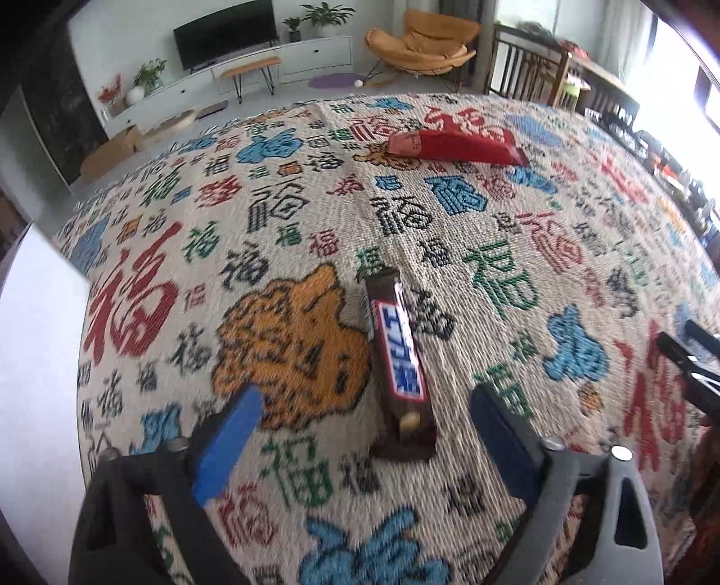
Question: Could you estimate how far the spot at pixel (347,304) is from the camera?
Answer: roughly 15.5 cm

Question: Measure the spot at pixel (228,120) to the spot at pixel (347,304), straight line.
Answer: roughly 205.3 cm

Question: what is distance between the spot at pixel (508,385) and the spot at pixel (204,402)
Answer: roughly 16.6 cm

